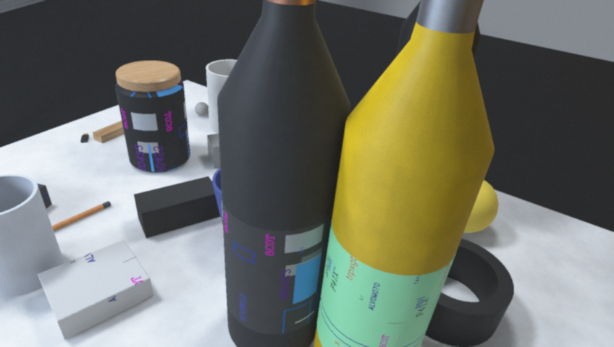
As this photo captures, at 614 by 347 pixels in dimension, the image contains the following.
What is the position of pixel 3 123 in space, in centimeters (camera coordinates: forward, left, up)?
(210.3, 154.9, 25.3)

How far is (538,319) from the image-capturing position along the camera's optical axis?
42.8cm

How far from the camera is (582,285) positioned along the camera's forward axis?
18.63 inches

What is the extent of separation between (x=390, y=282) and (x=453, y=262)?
0.225 m

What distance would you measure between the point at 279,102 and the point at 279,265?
0.125 metres

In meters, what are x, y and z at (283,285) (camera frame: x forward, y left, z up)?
(0.313, 0.018, -0.085)

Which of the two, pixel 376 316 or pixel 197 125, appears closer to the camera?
pixel 376 316

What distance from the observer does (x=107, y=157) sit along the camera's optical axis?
0.617 m

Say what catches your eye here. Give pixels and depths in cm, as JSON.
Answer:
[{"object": "block", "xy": [108, 132], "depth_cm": 65.3}, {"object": "box", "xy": [95, 287], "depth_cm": 38.7}, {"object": "ball", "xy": [201, 108], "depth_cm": 73.7}]

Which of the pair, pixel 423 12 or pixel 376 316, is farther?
pixel 376 316

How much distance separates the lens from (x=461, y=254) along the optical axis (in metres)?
0.445

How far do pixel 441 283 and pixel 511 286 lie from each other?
16.6 centimetres

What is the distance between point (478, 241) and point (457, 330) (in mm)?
172

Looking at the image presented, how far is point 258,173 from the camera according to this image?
0.257m

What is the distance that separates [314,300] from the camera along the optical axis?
0.345 meters

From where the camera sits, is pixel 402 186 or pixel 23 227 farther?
pixel 23 227

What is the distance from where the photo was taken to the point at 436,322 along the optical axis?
15.21 inches

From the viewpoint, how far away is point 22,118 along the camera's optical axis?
2.168 m
